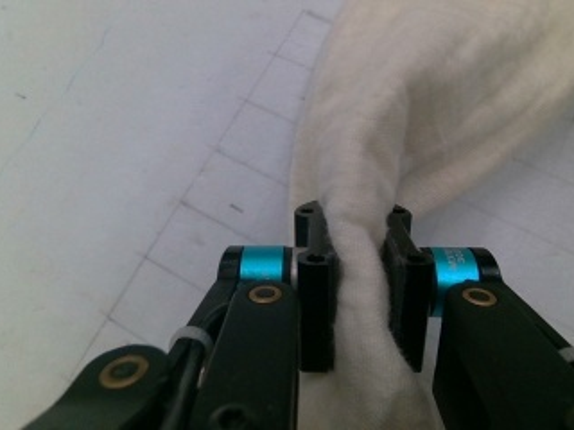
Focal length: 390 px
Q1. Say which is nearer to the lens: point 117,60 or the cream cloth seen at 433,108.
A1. The cream cloth seen at 433,108

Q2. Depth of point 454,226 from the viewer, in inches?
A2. 3.8 inches

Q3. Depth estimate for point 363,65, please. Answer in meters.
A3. 0.098 meters

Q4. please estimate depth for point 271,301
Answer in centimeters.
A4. 6.8 centimeters

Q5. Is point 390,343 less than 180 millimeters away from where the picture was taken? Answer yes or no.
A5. Yes

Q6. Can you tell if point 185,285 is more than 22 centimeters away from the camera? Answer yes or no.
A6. No

